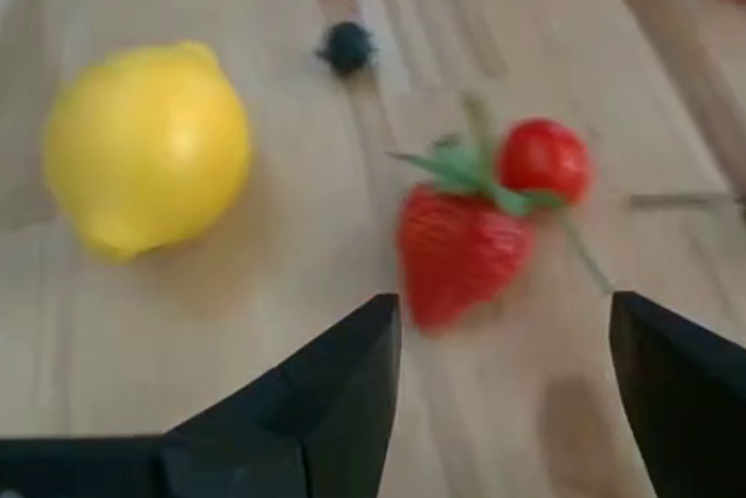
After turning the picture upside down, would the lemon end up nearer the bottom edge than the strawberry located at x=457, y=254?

Yes

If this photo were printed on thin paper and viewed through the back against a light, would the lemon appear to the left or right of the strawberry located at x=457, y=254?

Right

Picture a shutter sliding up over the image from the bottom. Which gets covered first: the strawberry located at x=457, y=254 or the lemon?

The strawberry

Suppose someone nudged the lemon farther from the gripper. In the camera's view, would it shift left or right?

Left

